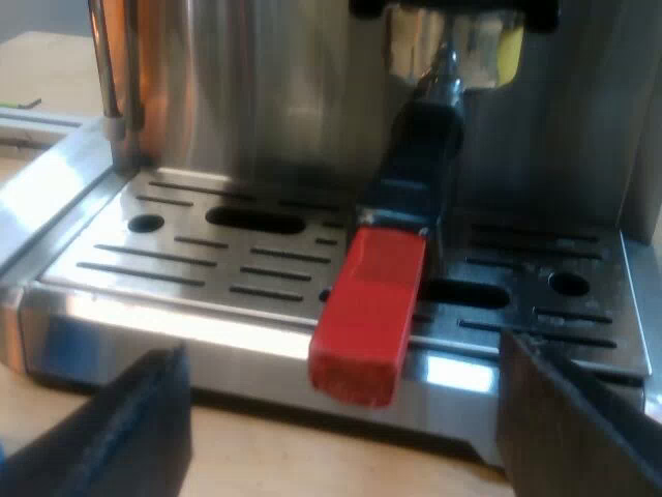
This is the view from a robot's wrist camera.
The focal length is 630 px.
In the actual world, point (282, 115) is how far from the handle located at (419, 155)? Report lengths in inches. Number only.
6.5
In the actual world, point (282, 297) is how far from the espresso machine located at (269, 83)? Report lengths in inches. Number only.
4.8
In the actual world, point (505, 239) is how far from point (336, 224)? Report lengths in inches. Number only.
3.5
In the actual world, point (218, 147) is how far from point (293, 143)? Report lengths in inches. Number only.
1.8
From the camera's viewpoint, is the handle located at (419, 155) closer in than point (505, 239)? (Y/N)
Y
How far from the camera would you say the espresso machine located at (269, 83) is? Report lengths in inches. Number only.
13.4
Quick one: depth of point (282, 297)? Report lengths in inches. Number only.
11.5
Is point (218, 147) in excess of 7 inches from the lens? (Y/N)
Y
